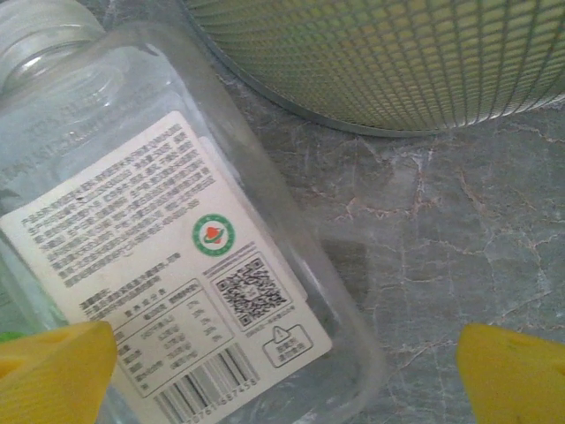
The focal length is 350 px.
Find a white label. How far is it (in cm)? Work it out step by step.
Pixel: (147, 245)
Edges: (92, 165), (244, 403)
Apparent span = √((244 − 92)² + (403 − 165)²) = 282 px
Actual span ≈ 8.4 cm
Depth = focal length × actual span / apparent span = 350 × 8.4 / 282 = 10.4 cm
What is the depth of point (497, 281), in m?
0.164
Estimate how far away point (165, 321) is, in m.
0.102
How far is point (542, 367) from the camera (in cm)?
6.7
